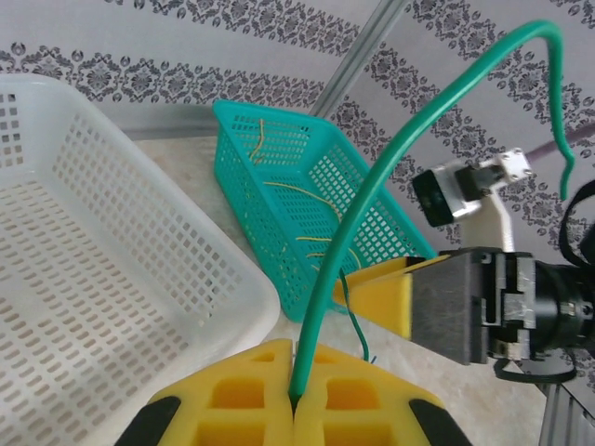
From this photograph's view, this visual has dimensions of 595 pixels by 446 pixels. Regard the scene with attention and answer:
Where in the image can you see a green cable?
[372, 186]

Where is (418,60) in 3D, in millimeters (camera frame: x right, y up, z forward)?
(253, 328, 721)

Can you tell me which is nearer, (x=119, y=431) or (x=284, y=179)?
(x=119, y=431)

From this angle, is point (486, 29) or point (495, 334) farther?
point (486, 29)

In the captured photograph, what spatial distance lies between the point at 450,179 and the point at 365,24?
2.073 feet

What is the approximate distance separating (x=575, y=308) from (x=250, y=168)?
340 mm

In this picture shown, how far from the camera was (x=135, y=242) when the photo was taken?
38.3 centimetres

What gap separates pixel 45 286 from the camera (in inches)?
13.14

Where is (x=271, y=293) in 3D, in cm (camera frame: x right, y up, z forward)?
(-1.8, -6.1, 33.3)

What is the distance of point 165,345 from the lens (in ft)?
1.168

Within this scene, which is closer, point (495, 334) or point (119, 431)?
point (495, 334)

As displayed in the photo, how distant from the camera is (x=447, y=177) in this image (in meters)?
0.241

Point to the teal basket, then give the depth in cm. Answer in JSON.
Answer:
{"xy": [270, 130], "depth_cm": 59.9}

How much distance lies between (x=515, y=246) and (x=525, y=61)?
326 millimetres

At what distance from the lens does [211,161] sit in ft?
1.946

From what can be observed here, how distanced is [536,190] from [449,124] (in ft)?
0.653

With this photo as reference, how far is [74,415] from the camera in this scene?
0.934ft

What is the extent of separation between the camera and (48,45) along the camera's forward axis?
40.6 cm

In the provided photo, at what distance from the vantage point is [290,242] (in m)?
0.393
